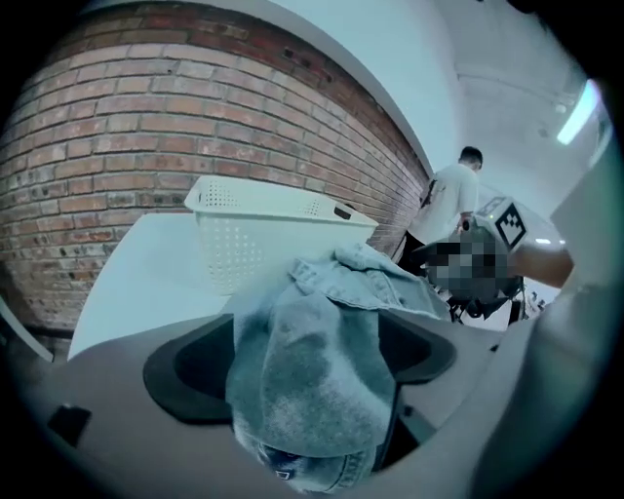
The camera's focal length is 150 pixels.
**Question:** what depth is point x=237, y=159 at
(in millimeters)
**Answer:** 413 mm

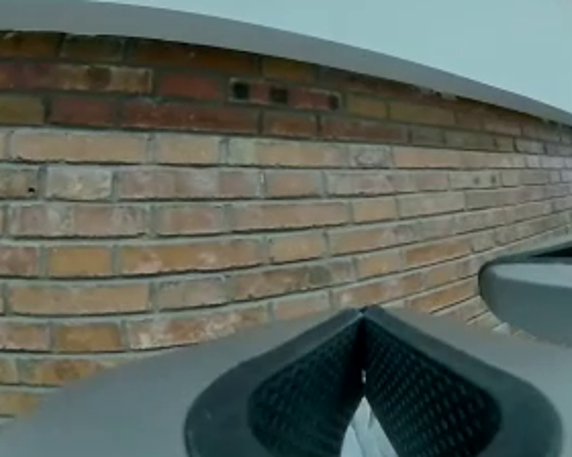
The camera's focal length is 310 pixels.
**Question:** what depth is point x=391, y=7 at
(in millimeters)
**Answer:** 466 mm

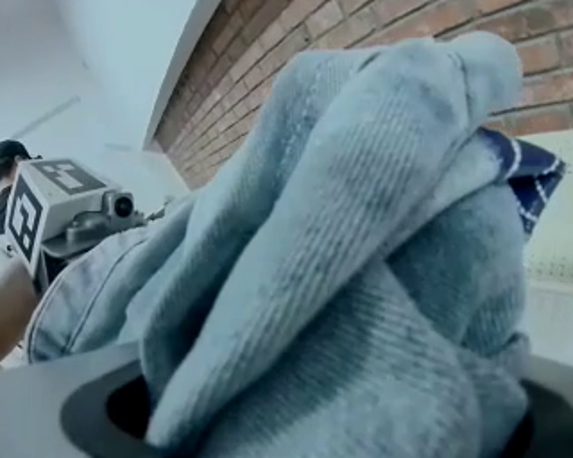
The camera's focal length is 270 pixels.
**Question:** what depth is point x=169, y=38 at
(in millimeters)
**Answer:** 732 mm

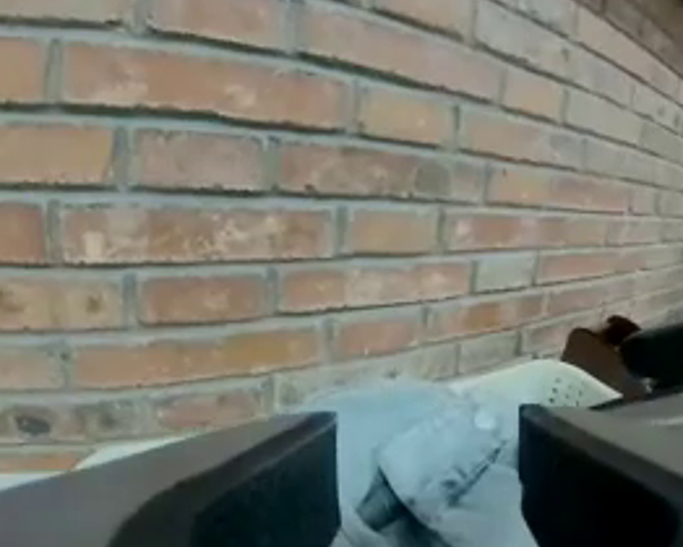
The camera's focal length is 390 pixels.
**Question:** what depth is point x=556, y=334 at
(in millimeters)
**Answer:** 582 mm

